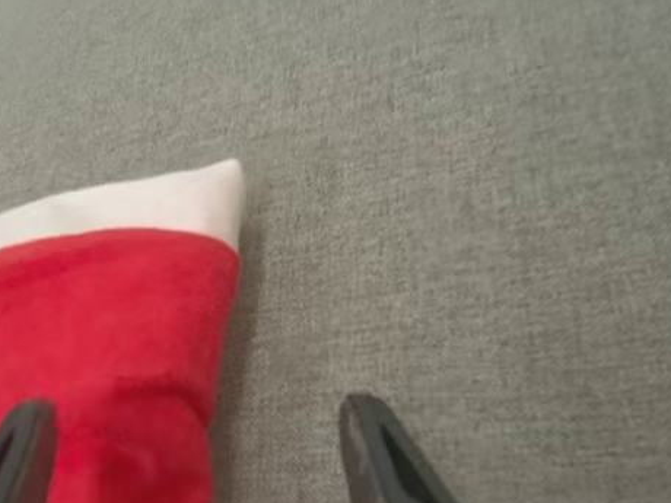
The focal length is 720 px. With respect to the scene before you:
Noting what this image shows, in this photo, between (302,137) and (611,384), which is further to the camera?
(302,137)

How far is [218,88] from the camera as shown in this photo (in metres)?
0.173

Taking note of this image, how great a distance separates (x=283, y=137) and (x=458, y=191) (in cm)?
4.2

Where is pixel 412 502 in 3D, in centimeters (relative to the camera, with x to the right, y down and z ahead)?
(0.9, 2.9, 8.2)

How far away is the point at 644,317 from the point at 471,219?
32 mm

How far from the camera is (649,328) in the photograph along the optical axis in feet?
0.358

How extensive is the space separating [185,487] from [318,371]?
30 millimetres

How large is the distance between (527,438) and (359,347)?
0.030 m

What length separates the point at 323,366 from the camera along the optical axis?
120 millimetres

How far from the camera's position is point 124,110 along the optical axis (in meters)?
0.186

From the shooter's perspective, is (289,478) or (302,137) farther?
(302,137)

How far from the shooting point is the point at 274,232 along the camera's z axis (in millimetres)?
140

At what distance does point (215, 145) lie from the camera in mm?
162

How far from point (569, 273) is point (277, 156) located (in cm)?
6.3

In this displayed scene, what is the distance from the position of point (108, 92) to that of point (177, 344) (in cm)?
9.7

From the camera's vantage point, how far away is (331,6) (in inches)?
6.98

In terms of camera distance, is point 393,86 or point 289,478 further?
point 393,86

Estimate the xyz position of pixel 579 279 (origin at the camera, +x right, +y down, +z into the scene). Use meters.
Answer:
(0.036, 0.005, 0.117)

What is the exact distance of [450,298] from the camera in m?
0.120

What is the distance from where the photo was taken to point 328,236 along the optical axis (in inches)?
5.31

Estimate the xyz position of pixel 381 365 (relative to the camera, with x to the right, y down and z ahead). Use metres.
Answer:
(0.007, 0.018, 0.117)
